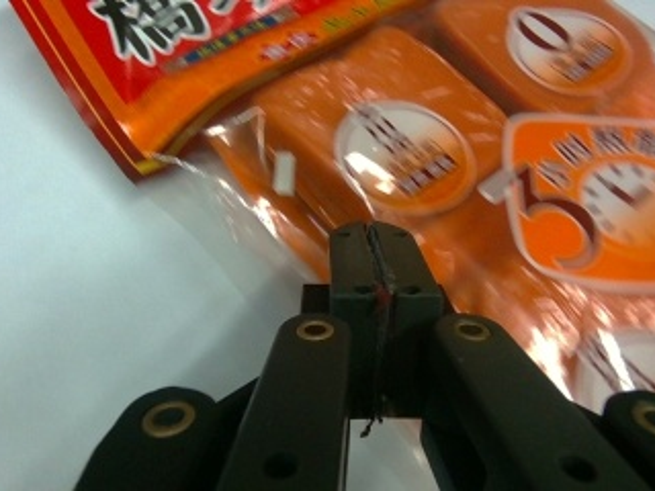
What distance separates the surface at column 561, row 46 from the surface at column 342, row 295? -> 11.2 centimetres
how about the surface at column 121, row 170, is it farther than 26 centimetres from the camera
(yes/no) -> no
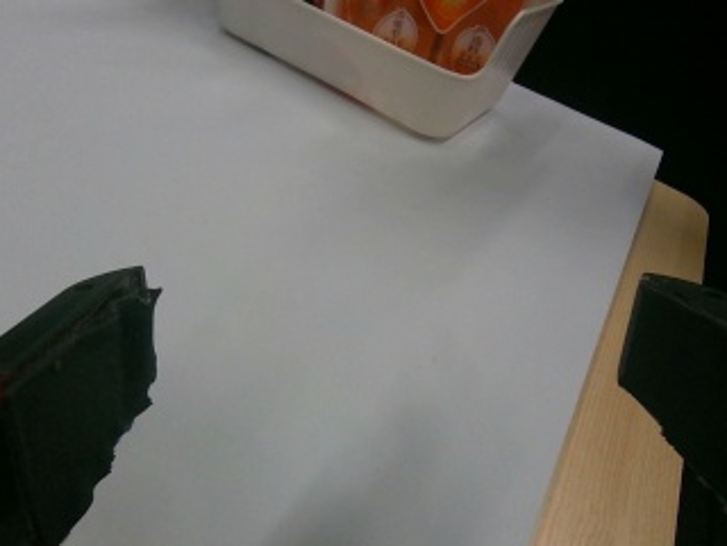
What distance separates the surface at column 428, row 422 from the surface at column 271, row 96? -> 24.6 centimetres
how about the surface at column 460, row 269, is it farther than 11 centimetres from the camera
(yes/no) -> yes
